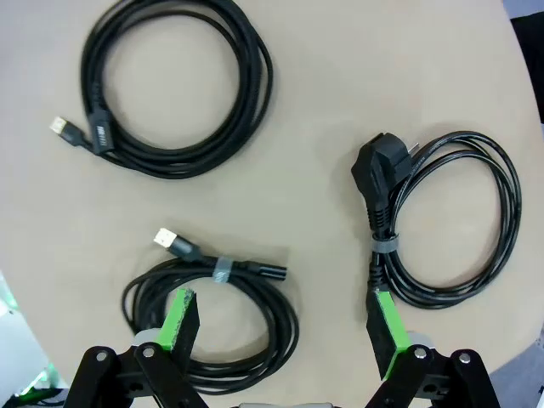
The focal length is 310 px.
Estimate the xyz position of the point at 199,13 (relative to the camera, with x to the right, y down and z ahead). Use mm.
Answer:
(-56, -151, 196)

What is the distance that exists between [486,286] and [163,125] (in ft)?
1.047

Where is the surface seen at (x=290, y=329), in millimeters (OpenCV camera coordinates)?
(14, 93, 228)

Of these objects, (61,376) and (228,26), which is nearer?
(228,26)

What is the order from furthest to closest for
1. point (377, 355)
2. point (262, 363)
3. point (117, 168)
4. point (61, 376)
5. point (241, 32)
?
point (61, 376) > point (262, 363) > point (117, 168) > point (241, 32) > point (377, 355)

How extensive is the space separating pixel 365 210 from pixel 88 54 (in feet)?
0.834

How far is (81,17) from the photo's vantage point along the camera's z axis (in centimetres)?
19.3

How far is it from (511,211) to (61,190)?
41.2 cm

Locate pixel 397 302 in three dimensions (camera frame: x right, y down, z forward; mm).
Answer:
(110, 81, 248)

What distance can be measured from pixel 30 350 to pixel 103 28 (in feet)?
1.724

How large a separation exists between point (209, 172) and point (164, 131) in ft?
0.155

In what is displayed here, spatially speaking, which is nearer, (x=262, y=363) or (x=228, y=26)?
(x=228, y=26)

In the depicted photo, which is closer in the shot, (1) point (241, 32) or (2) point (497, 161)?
(1) point (241, 32)

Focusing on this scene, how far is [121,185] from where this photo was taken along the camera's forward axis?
22.4 centimetres

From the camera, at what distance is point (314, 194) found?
0.747 feet

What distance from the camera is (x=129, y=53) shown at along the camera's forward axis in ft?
0.665

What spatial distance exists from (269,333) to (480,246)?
207 millimetres

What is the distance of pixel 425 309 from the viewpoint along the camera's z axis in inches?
9.89

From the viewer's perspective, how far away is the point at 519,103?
0.694ft

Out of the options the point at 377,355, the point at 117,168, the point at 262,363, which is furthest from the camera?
the point at 262,363

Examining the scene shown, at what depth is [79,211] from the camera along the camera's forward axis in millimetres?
227

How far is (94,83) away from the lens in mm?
194

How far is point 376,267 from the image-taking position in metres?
0.231
